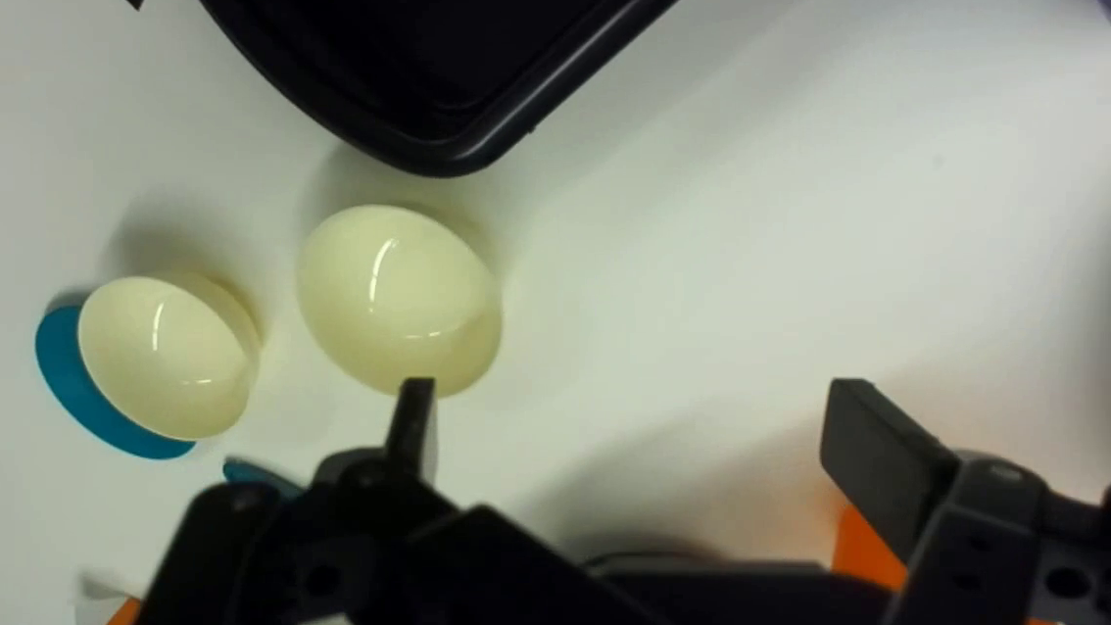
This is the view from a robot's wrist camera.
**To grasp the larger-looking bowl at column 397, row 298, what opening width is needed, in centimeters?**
7.9

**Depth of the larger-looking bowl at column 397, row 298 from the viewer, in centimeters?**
30.4

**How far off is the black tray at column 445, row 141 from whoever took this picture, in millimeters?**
235

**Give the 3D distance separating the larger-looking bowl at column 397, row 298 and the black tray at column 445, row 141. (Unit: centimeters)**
8.9

